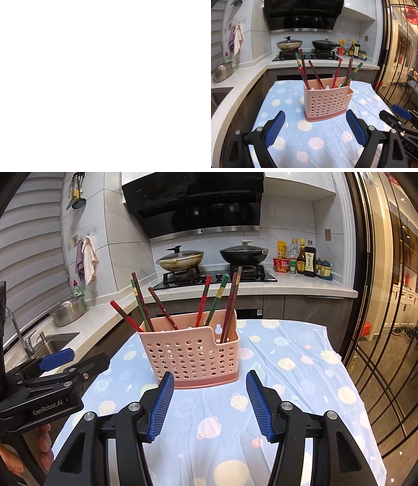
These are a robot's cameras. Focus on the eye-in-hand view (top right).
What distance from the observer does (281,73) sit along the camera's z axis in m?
0.781

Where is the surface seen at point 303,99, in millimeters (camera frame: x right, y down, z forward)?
(-56, 73, 414)

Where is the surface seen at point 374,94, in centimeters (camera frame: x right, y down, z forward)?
(40.8, 6.7, 48.2)

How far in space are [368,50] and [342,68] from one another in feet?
2.202

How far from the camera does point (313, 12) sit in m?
0.763

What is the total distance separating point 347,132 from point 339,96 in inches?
5.57

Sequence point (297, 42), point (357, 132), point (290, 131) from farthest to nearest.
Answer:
point (297, 42) → point (290, 131) → point (357, 132)

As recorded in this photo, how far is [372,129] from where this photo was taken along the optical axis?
0.064 meters

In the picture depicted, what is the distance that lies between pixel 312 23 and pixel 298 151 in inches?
50.62

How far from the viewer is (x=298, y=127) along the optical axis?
280 millimetres

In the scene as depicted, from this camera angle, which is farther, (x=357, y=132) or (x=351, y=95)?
(x=351, y=95)

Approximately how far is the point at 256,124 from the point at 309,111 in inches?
8.75

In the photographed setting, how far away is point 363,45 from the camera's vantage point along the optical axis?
3.835 feet

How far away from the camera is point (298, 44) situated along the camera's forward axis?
2.932ft

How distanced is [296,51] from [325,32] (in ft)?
1.819

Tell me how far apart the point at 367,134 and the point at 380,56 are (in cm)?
124.3

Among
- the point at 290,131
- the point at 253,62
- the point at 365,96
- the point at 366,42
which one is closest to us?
the point at 290,131

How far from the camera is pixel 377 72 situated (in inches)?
37.53

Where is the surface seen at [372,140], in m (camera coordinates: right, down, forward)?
(0.051, 0.049, 0.050)

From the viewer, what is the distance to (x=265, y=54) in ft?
2.991

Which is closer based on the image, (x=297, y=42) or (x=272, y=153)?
(x=272, y=153)

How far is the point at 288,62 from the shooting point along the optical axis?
75.5 centimetres

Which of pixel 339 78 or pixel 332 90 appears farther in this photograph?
pixel 339 78
